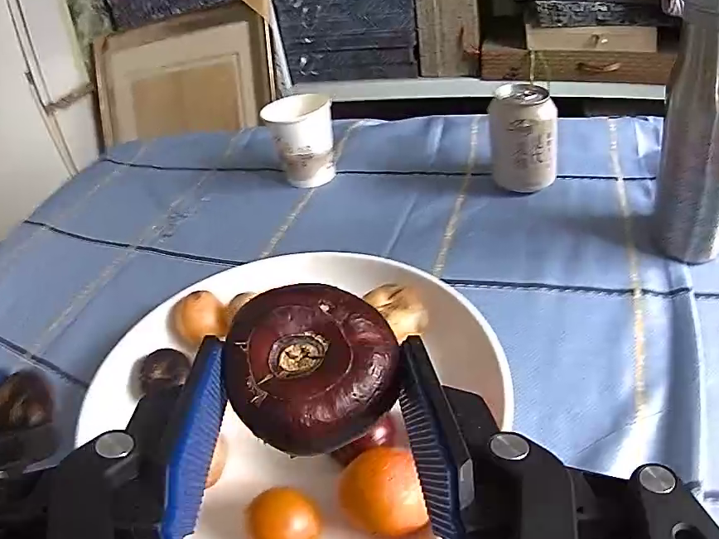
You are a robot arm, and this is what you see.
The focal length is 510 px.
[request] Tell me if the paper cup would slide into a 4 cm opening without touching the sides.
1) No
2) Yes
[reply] 1)
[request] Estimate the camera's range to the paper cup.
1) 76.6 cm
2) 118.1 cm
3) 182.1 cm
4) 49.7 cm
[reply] 4)
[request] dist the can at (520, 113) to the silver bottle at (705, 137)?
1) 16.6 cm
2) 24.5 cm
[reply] 1)
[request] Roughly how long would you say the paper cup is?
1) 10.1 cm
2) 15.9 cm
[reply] 1)
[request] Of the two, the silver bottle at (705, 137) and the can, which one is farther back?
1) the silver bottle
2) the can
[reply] 2)
